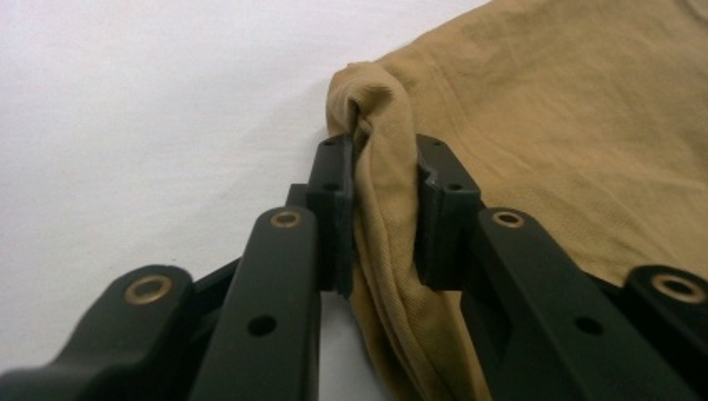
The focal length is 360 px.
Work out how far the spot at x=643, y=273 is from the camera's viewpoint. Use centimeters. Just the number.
6
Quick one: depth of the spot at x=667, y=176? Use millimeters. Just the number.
101
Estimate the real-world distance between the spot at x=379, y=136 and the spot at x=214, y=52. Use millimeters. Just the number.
78
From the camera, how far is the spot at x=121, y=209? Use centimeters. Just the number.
10
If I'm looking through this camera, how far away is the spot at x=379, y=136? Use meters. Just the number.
0.08
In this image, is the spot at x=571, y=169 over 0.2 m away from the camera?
No.
